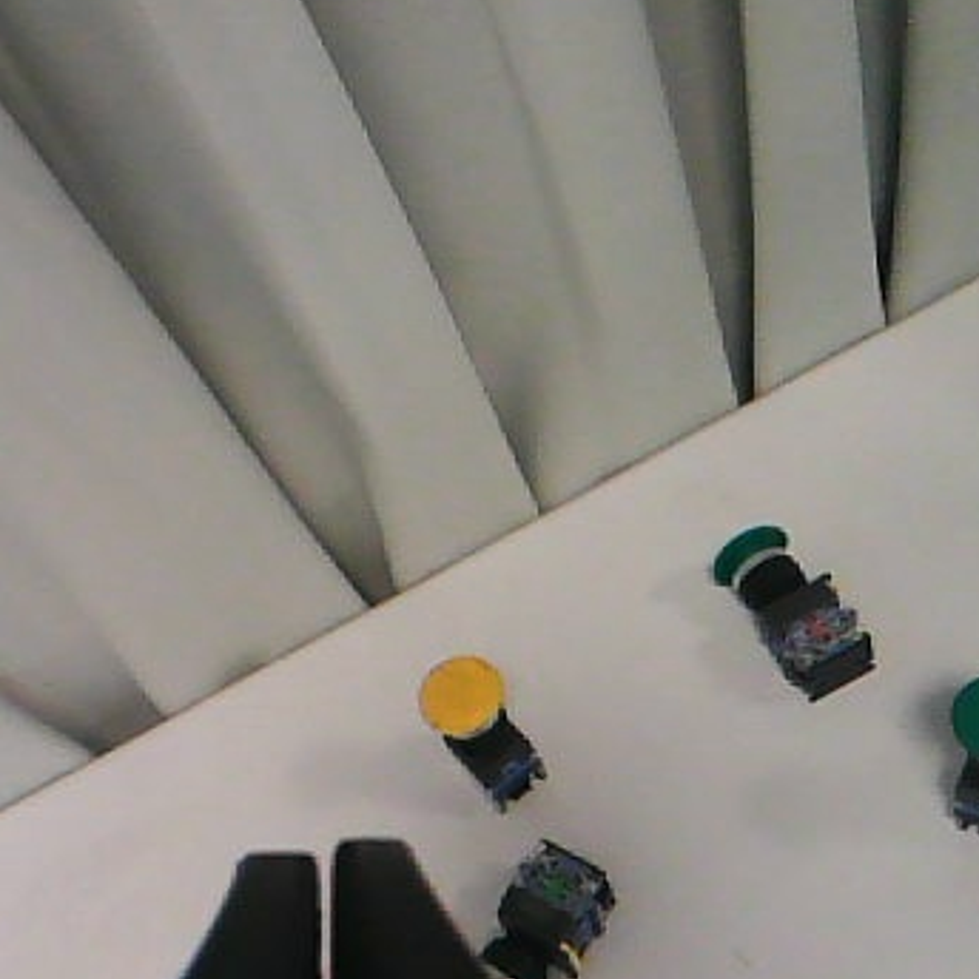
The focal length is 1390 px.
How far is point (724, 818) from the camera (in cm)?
61.4
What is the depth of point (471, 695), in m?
0.605
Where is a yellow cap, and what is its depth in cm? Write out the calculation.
Location: (465, 692)
Edges: (432, 725), (490, 667)
Span in pixels = √((490 − 432)² + (725 − 667)²) = 82 px
Actual span ≈ 3.6 cm
Distance = focal length × actual span ÷ span in pixels = 1390 × 3.6 ÷ 82 = 61.0 cm
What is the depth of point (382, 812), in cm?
68.1
